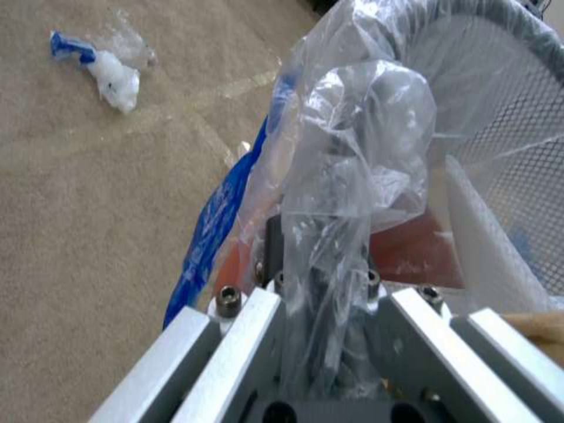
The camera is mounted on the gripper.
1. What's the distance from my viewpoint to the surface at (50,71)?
53.2cm
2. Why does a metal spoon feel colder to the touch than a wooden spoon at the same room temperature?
Metal conducts heat away from the hand more quickly than wood does.
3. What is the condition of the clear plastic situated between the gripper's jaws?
The clear plastic is crumpled and bunched up.
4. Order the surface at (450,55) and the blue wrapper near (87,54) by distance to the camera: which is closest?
The surface at (450,55)
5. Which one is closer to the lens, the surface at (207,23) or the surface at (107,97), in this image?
The surface at (107,97)
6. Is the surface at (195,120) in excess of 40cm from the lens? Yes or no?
Yes
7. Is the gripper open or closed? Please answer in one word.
Open
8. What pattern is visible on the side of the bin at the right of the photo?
A mesh pattern
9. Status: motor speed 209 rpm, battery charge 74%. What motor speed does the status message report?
209 rpm
